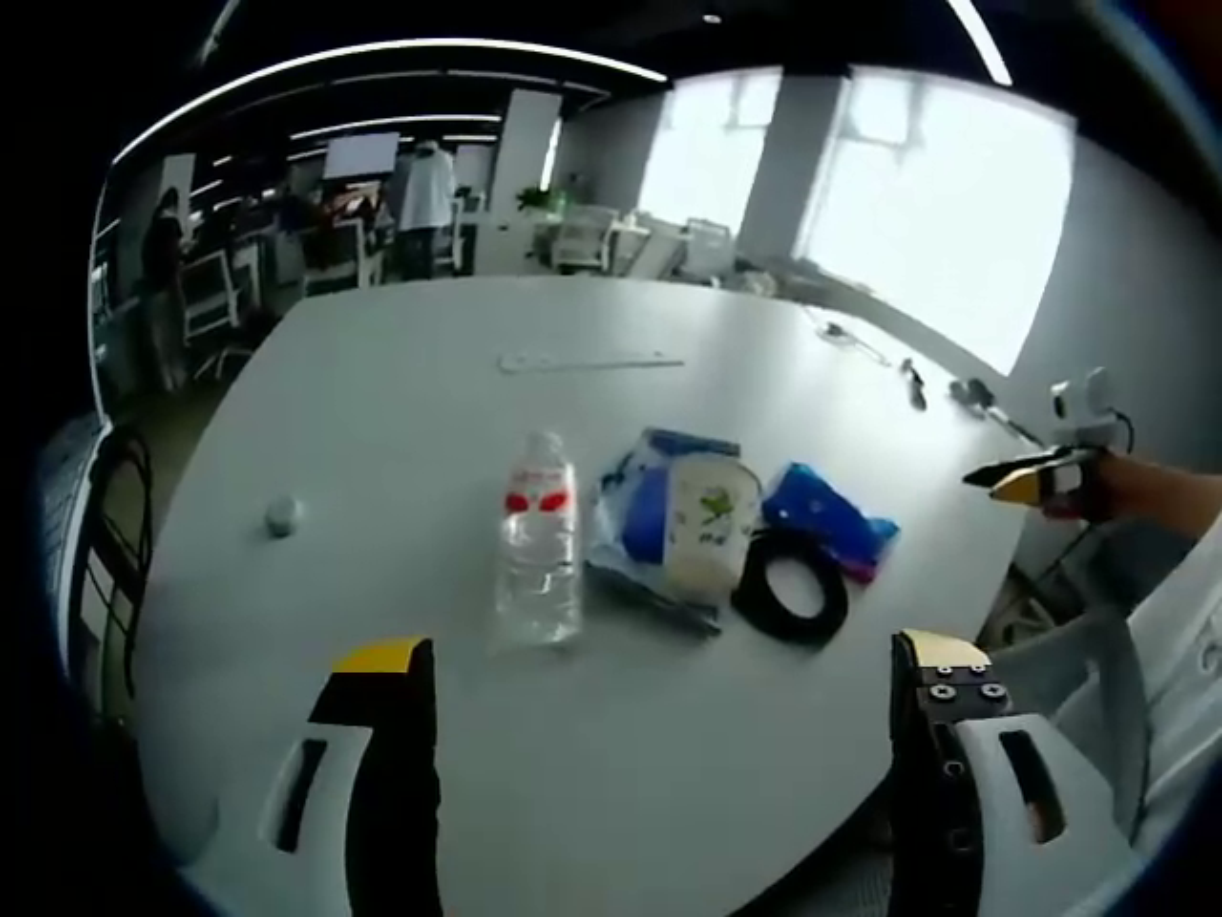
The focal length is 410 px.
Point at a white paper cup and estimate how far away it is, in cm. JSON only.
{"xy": [715, 491], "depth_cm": 26.9}
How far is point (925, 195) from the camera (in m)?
1.61
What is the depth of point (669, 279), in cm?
202.0
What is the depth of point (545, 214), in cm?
289.0
